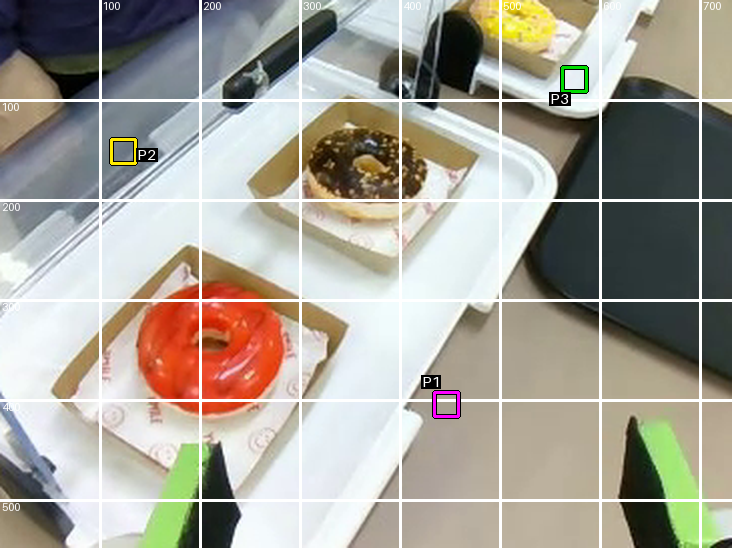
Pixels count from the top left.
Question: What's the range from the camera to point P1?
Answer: ~46.9 cm

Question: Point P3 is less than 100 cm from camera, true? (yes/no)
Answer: Yes

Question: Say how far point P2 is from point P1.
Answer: ~25.8 cm

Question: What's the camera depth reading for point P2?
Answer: ~34.8 cm

